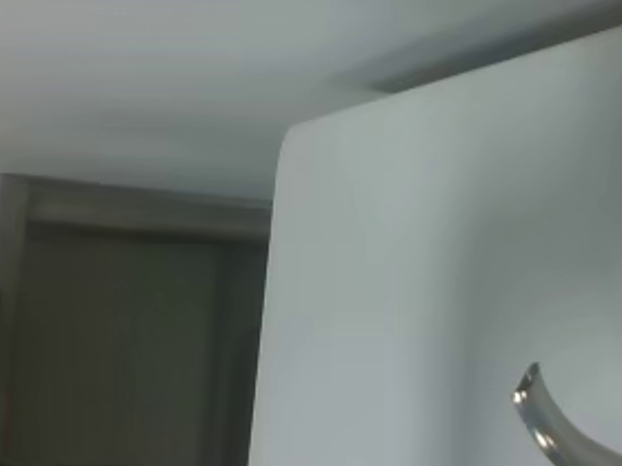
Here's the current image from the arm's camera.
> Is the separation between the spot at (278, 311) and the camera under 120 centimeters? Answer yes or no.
Yes.
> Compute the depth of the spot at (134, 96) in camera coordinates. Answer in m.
0.755 meters or so.
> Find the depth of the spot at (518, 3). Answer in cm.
Around 54.6 centimeters.
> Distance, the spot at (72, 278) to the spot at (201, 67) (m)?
roughly 0.626 meters
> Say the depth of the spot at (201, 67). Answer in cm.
I'd estimate 68.7 centimeters.
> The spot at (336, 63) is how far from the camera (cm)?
65.8 centimeters or so.
